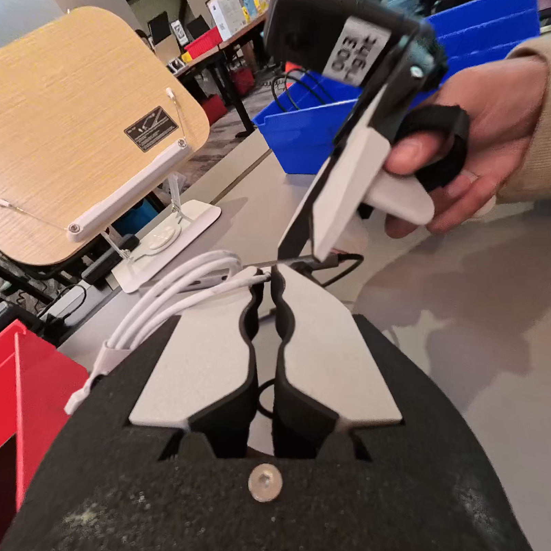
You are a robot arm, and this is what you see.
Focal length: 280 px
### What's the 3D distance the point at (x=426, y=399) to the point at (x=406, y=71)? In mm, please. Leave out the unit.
148

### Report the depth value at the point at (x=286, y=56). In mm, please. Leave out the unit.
202

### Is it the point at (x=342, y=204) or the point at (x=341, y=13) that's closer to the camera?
point at (x=342, y=204)

